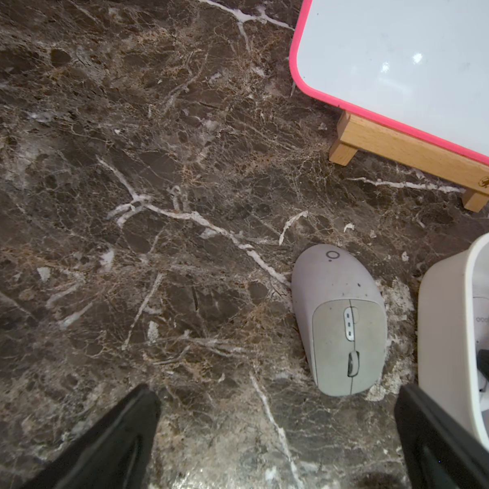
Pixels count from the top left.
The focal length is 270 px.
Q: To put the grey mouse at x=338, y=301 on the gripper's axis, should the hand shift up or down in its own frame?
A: You'd move down.
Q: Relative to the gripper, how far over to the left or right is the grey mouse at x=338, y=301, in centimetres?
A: 4.4 cm to the right, more or less.
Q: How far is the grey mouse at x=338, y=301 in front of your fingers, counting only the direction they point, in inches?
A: About 3.7 in along the axis.
